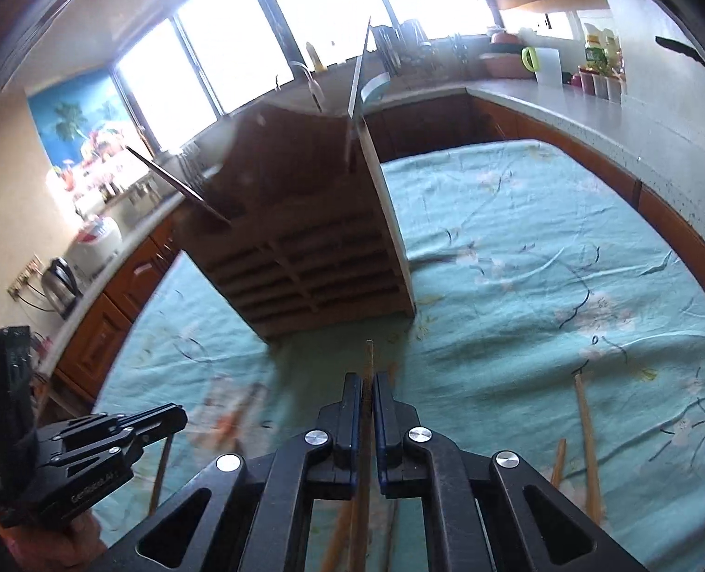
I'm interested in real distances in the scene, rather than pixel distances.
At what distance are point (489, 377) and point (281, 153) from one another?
8.16 inches

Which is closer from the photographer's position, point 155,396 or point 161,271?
point 155,396

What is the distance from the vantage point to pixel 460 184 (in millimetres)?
339

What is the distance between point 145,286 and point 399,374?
1220mm

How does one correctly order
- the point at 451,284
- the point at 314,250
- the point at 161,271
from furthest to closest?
the point at 161,271 → the point at 451,284 → the point at 314,250

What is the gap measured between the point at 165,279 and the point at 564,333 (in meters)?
0.631

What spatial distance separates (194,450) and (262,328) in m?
0.126

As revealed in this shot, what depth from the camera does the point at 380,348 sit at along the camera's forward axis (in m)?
0.202

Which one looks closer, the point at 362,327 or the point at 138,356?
the point at 362,327

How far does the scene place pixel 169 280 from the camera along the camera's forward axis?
486 mm

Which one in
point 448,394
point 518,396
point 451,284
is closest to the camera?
point 518,396

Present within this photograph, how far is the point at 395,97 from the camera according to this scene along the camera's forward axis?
98.8 cm

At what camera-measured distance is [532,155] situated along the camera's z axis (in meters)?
0.348

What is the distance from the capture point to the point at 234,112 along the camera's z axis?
4.967ft

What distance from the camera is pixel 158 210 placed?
4.094ft

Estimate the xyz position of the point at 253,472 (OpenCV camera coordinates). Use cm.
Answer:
(-2.6, 4.7, 5.9)

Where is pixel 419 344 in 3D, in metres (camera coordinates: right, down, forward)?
(0.047, 0.040, 0.193)

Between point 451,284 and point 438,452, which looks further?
point 451,284

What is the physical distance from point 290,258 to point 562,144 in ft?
1.721

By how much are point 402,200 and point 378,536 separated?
0.351 metres

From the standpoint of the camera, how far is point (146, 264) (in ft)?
3.303

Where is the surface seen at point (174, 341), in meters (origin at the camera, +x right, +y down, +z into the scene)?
(-0.232, 0.068, 0.315)

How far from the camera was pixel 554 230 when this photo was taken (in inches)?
8.71
